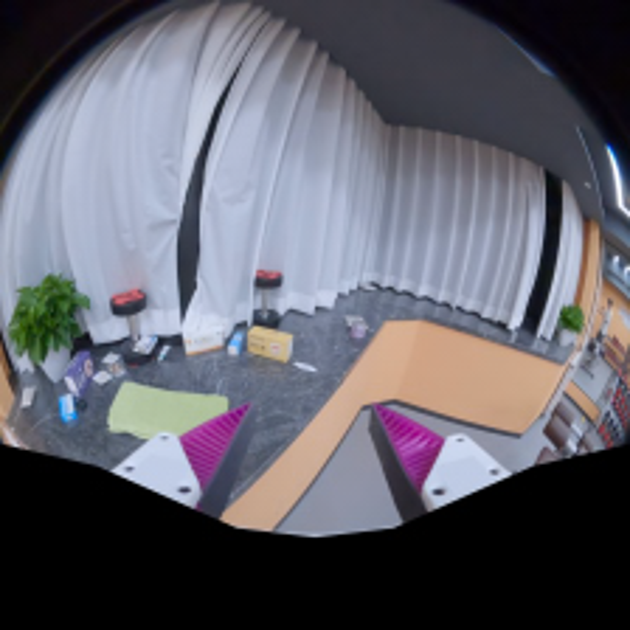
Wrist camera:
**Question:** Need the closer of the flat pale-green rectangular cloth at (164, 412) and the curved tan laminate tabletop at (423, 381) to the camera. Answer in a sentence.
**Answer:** Of the flat pale-green rectangular cloth at (164, 412) and the curved tan laminate tabletop at (423, 381), nearest the camera position is the flat pale-green rectangular cloth.

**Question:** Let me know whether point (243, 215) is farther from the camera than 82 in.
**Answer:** no

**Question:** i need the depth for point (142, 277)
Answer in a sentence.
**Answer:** The distance from the camera to point (142, 277) is 74.0 cm.

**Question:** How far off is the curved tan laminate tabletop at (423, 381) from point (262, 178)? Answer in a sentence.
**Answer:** Between point (262, 178) and the curved tan laminate tabletop at (423, 381), the distance is 186.5 cm.

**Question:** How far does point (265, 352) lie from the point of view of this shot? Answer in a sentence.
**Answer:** The camera is separated from point (265, 352) by 96.9 cm.

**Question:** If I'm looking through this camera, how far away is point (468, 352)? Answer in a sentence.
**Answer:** From the viewpoint of this photo, point (468, 352) is 162.1 cm away.

